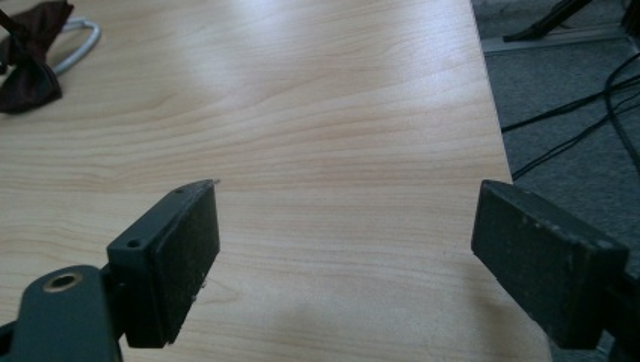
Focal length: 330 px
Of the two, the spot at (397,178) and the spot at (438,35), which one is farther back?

the spot at (438,35)

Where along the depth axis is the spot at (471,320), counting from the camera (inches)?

4.2 in

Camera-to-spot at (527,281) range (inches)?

2.9 in

